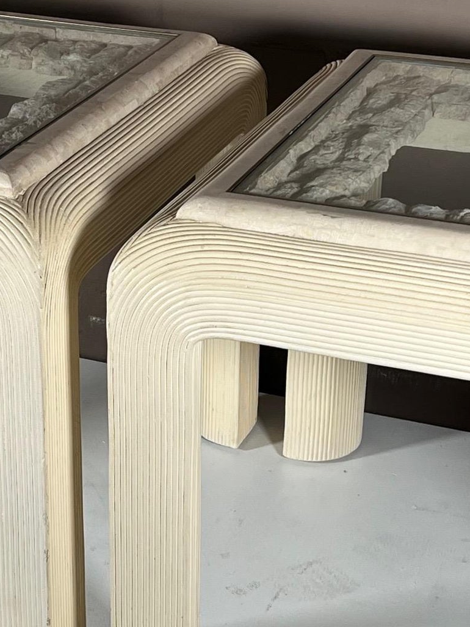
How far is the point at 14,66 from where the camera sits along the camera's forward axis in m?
1.41

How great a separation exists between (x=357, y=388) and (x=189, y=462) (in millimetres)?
552

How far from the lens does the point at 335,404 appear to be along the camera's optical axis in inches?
63.4

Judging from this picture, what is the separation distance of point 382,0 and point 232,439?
22.6 inches

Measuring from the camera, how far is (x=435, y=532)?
5.00 ft

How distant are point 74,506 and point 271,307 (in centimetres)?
33

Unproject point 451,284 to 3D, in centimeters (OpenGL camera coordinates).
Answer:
(16, 2, -99)

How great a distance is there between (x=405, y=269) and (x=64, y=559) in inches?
17.8

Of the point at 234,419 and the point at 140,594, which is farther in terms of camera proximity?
the point at 234,419

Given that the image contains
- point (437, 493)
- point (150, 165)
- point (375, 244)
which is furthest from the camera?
point (437, 493)

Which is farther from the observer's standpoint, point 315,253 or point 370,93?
point 370,93

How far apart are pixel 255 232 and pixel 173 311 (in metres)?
0.09

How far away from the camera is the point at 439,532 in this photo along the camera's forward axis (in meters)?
1.52

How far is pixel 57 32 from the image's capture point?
4.95 ft

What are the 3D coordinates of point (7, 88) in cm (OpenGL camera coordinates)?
(-24, 23, -135)

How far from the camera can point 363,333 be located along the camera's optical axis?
101 centimetres

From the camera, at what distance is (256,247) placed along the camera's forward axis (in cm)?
102

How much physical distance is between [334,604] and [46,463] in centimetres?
41

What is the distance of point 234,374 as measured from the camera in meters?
1.64

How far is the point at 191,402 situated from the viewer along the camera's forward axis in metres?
1.09

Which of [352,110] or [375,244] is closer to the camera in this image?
[375,244]

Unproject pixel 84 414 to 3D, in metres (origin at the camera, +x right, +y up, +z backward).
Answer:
(-0.20, -0.14, -1.74)

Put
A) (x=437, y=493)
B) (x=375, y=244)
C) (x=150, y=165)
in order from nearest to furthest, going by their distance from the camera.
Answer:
(x=375, y=244) < (x=150, y=165) < (x=437, y=493)
